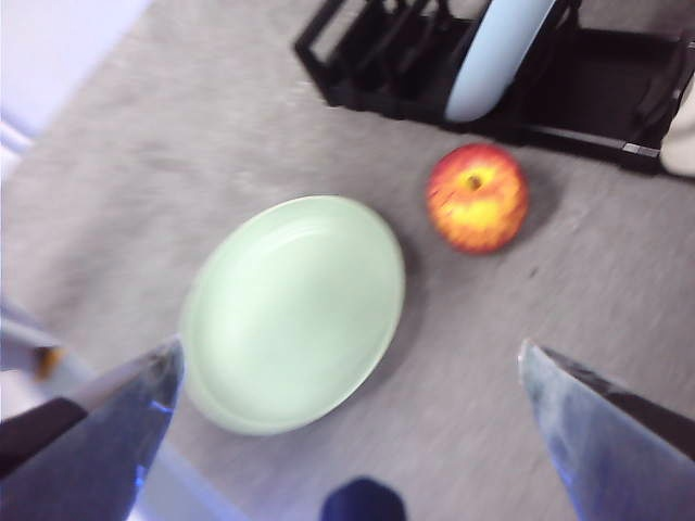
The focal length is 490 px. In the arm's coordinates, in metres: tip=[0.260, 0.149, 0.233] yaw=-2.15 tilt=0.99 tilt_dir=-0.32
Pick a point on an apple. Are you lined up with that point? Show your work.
Apple: pixel (476, 187)
Spot straight below the gripper: (476, 479)
Gap right in the image ≈ 0.032 m
Gap up in the image ≈ 0.173 m
Image right, in the arm's axes = (cos(yaw), sin(yaw)) = (cos(-2.15), sin(-2.15)) = (-0.547, -0.837)
Image up, in the arm's axes = (-sin(yaw), cos(yaw)) = (0.837, -0.547)
Move = gap right * image right + gap up * image up = 0.032 * (-0.547, -0.837) + 0.173 * (0.837, -0.547) = (0.127, -0.121) m
New position = tip + move = (0.260, 0.149) + (0.127, -0.121) = (0.387, 0.028) m
Distance to move = sqrt(0.127^2 + (-0.121)^2) = 0.175 m
Lined up (within 0.02 m)? 0.175 >= 0.02, so no
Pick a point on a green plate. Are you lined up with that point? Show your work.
Green plate: pixel (293, 306)
Spot straight below the gripper: (476, 479)
Gap right in the image ≈ -0.137 m
Gap up in the image ≈ 0.142 m
Image right, in the arm's axes = (cos(yaw), sin(yaw)) = (cos(-2.15), sin(-2.15)) = (-0.547, -0.837)
Image up, in the arm's axes = (-sin(yaw), cos(yaw)) = (0.837, -0.547)
Move = gap right * image right + gap up * image up = -0.137 * (-0.547, -0.837) + 0.142 * (0.837, -0.547) = (0.194, 0.037) m
New position = tip + move = (0.260, 0.149) + (0.194, 0.037) = (0.454, 0.186) m
Distance to move = sqrt(0.194^2 + 0.037^2) = 0.197 m
Lined up (within 0.02 m)? 0.197 >= 0.02, so no
